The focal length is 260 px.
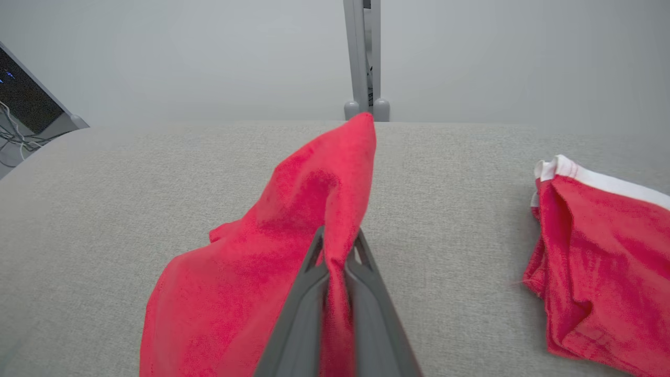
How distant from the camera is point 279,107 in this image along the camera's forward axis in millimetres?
686

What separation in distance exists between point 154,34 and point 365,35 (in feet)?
1.598

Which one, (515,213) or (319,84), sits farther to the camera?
(319,84)

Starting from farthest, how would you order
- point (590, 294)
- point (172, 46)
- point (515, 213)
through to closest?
point (172, 46)
point (515, 213)
point (590, 294)

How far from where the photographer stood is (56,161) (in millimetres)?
439

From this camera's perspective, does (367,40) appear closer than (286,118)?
Yes

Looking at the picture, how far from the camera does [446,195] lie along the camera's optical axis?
262 millimetres

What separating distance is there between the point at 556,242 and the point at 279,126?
13.91 inches

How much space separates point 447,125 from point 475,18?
260 millimetres

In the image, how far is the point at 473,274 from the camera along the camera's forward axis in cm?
20.5

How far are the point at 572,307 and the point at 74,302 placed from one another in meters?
0.404

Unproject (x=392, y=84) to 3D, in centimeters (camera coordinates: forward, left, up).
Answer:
(59.1, -13.7, 23.8)

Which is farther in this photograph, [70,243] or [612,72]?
[612,72]

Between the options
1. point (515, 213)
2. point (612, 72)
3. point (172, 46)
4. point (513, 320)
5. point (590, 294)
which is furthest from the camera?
point (172, 46)

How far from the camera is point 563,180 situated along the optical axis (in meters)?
0.198

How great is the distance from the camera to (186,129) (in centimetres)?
43.6

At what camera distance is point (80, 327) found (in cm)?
22.0

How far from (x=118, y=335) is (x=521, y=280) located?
333 mm

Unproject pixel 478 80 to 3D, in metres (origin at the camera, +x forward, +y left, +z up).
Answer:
(0.540, -0.308, 0.228)

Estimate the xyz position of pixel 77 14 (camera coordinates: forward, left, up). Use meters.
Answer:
(0.569, 0.603, 0.410)

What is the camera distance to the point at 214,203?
292mm

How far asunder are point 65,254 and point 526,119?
83.2 cm

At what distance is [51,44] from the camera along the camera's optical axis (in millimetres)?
641
